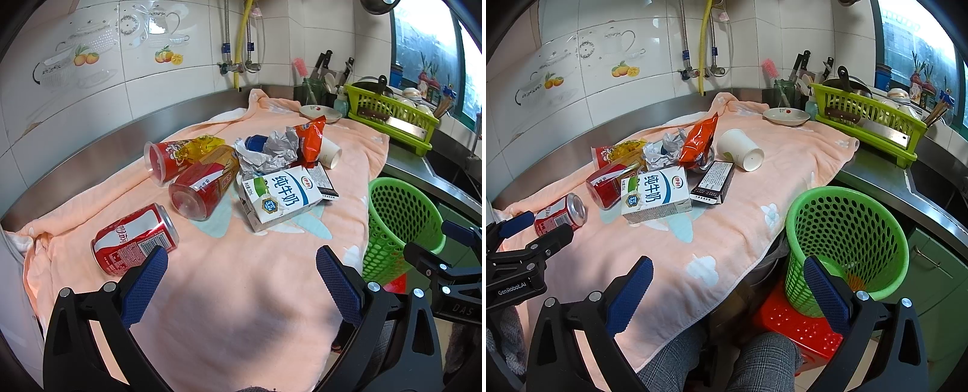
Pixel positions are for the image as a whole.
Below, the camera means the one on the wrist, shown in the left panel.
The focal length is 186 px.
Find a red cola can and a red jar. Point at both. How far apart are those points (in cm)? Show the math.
Red cola can: at (133, 238), depth ≈ 18.2 cm
Red jar: at (200, 189), depth ≈ 24.0 cm
Gap across the image ≈ 8.8 cm
Depth gap = 24.0 − 18.2 = 5.8 cm
Distance = √(gap across the image² + depth gap²) = √(8.8² + 5.8²) = 10.5 cm
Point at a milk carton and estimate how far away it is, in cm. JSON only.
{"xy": [280, 197], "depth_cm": 24.6}
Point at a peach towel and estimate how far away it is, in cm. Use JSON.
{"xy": [241, 316], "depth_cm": 16.5}
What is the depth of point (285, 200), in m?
0.244
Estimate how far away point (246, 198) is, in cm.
25.2
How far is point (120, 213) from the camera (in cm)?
29.0
